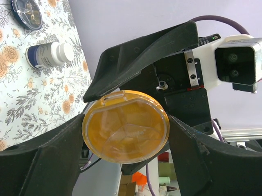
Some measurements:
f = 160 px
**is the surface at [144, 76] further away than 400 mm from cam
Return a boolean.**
false

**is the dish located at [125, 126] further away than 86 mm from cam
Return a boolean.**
true

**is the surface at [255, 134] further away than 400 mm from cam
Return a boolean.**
true

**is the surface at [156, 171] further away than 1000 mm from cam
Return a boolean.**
true

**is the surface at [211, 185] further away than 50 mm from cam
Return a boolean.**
true

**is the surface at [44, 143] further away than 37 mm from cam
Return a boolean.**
true

